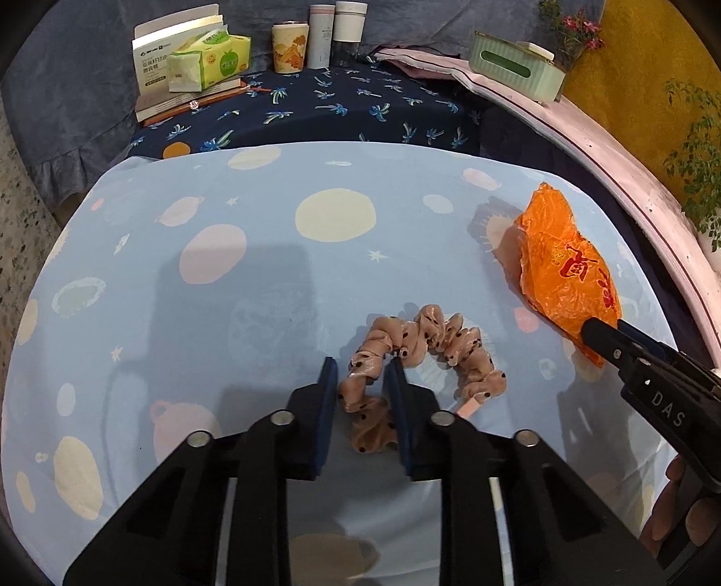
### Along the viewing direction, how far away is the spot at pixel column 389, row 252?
16.6 centimeters

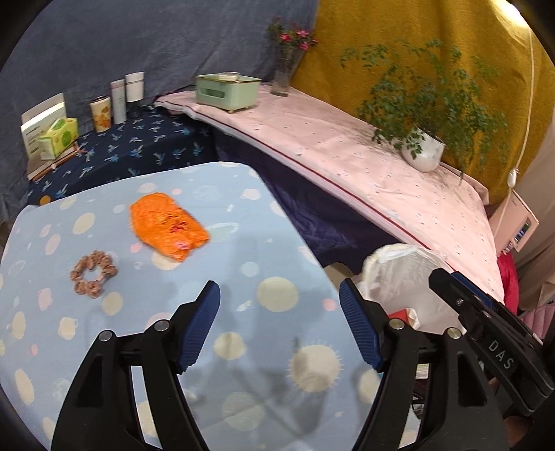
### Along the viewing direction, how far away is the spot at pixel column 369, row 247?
63.2 centimeters

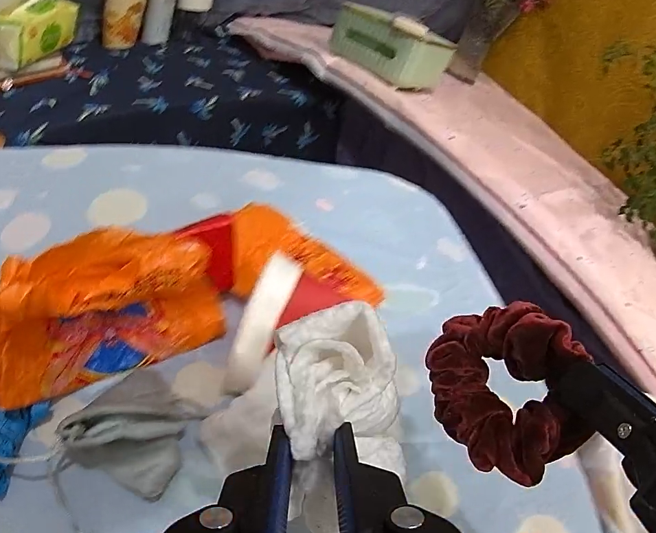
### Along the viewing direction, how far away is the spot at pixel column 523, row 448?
14.1 centimeters

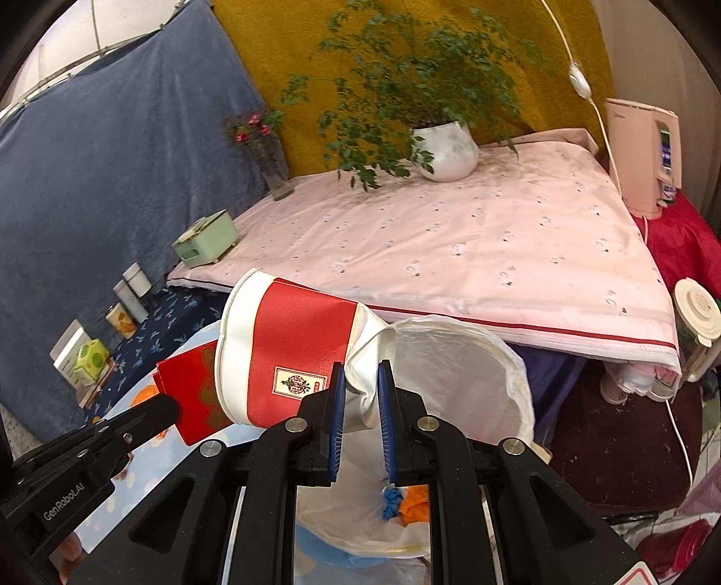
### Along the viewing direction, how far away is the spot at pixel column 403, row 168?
58.8 centimeters

